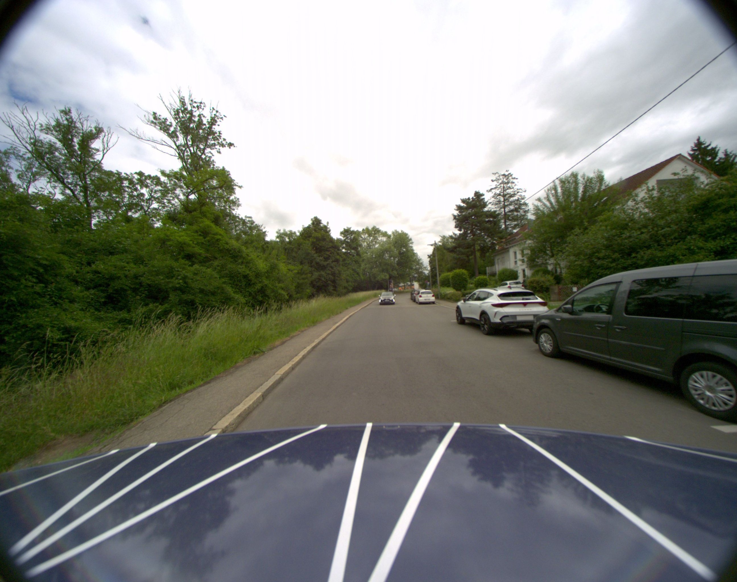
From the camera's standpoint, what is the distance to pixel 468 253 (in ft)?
142

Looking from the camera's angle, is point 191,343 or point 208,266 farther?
point 208,266

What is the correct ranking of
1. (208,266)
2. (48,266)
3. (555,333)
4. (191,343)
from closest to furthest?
1. (555,333)
2. (191,343)
3. (48,266)
4. (208,266)

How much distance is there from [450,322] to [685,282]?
888 centimetres

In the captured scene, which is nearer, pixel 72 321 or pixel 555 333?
pixel 555 333

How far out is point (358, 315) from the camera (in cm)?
1798

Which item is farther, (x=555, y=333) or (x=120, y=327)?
(x=120, y=327)

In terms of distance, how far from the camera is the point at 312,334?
33.6 ft

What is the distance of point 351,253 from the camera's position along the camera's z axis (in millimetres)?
48682

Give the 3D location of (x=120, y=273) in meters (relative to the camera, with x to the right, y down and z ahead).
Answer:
(-8.96, -0.73, 9.29)

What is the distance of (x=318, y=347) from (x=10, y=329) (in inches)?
267

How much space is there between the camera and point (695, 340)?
2.98m

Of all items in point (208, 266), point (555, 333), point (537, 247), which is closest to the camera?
point (555, 333)

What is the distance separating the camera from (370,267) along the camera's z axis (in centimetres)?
7059

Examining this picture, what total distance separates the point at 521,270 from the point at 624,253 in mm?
28013

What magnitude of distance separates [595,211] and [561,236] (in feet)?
9.60

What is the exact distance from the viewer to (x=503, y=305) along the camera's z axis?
7.50m

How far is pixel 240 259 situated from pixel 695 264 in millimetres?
16800

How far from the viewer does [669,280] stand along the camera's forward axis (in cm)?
339

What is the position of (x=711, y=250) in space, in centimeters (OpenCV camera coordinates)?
(963, -122, 730)

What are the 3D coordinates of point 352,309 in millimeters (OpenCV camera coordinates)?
(-1602, 1357, 23313)

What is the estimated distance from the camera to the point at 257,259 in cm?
1481

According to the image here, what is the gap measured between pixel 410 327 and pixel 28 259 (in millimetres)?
11039
